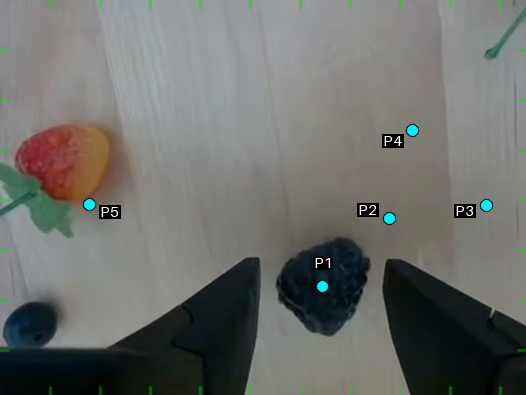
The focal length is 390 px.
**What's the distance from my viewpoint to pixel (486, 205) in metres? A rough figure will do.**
Around 0.11 meters.

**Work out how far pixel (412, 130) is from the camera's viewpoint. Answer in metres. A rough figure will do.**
Around 0.11 meters.

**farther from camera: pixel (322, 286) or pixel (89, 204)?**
Pixel (89, 204).

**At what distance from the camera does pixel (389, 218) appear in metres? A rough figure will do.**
Around 0.12 meters.

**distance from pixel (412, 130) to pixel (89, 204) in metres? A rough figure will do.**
Around 0.10 meters.

